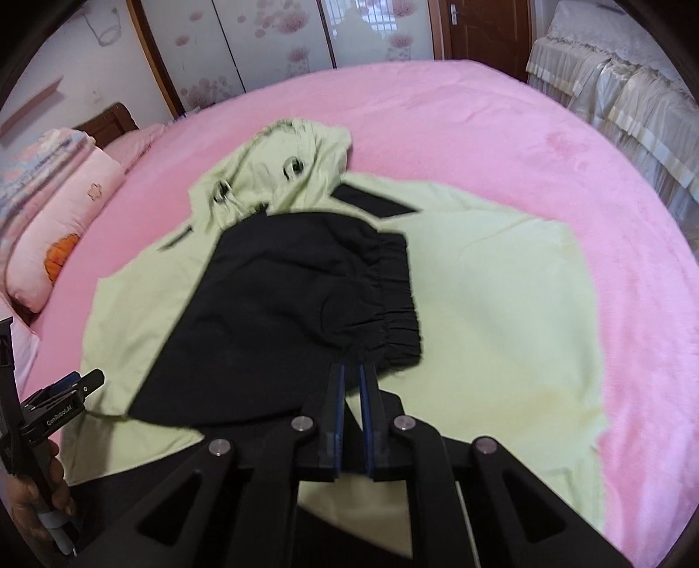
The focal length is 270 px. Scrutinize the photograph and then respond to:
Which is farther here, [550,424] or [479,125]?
[479,125]

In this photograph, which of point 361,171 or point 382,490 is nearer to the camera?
point 382,490

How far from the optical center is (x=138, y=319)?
22.4 cm

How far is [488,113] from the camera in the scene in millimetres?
373

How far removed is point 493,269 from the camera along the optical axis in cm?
18.0

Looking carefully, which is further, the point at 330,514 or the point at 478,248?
the point at 478,248

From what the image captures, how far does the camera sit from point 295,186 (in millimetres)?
278

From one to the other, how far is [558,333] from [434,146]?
292 mm

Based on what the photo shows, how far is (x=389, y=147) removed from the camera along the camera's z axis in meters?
0.325

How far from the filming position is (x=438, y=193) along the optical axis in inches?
9.34

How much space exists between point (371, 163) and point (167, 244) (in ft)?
0.936

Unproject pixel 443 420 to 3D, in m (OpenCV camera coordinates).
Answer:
(0.054, 0.070, 0.139)

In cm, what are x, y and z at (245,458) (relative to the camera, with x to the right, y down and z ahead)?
(-3.0, 4.5, 6.3)

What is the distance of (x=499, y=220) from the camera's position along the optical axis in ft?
0.671

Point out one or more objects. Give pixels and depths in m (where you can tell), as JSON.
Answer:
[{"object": "pink bed", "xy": [437, 114], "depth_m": 0.387}, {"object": "elastic cuff", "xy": [397, 288], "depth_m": 0.188}, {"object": "cream ruffled cover", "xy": [612, 96]}, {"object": "black sleeve", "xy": [279, 297], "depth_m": 0.194}, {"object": "wooden door", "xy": [480, 31]}, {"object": "light green hooded jacket", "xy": [493, 279], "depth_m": 0.175}]

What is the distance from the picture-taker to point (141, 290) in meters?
0.246

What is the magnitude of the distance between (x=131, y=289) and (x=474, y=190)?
1.389ft

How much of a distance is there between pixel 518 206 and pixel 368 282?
18.3 cm
